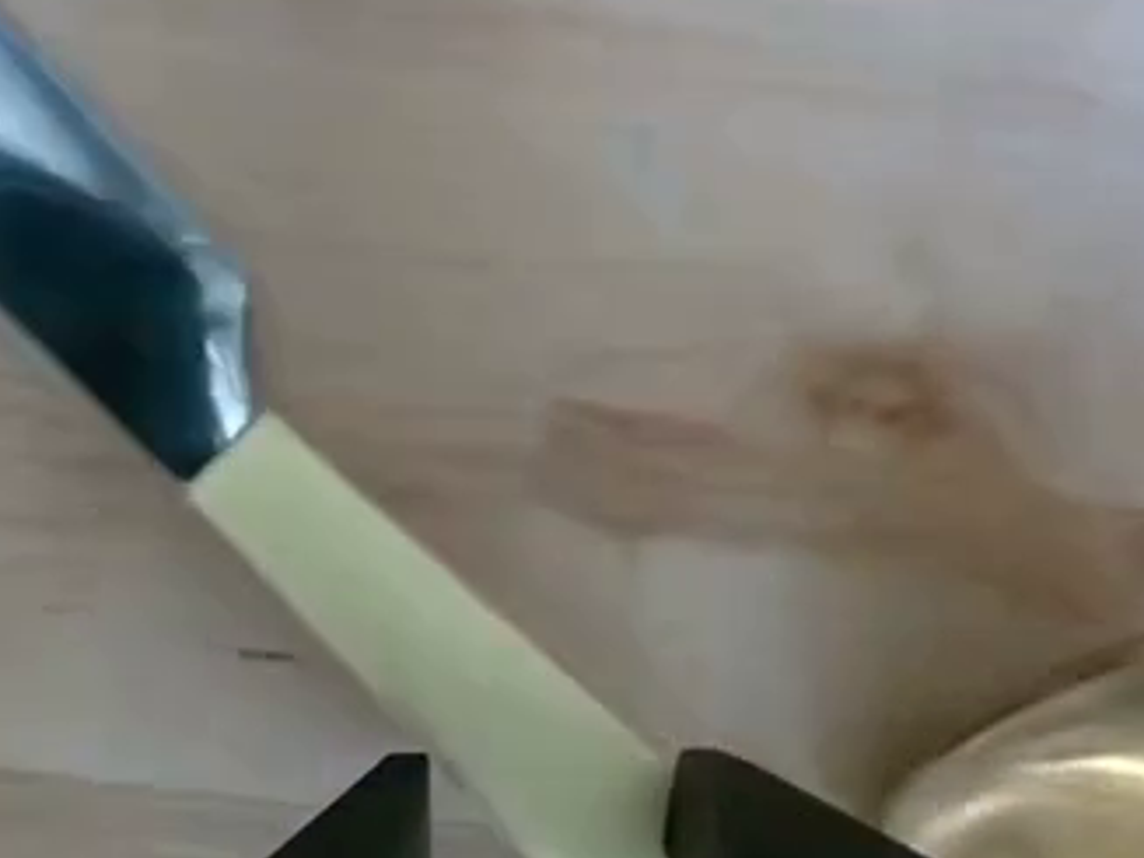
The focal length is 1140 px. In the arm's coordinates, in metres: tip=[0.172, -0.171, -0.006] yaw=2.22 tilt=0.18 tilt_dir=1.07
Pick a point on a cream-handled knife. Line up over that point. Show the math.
Cream-handled knife: at (453, 681)
Spot straight below the gripper: (548, 785)
Offset right in the picture ≈ -0.010 m
Offset up in the picture ≈ 0.012 m
Picture right, in the arm's axes = (cos(yaw), sin(yaw)) = (cos(2.22), sin(2.22)) = (-0.605, 0.797)
Picture up, in the arm's axes = (-sin(yaw), cos(yaw)) = (-0.797, -0.605)
Move = offset right × picture right + offset up × picture up = -0.010 × (-0.605, 0.797) + 0.012 × (-0.797, -0.605) = (-0.004, -0.015) m
New position = tip + move = (0.172, -0.171) + (-0.004, -0.015) = (0.168, -0.186) m
Distance to move = √((-0.004)² + (-0.015)²) = 0.016 m
Lined up before moving (within 0.02 m)? 0.016 < 0.02, so yes
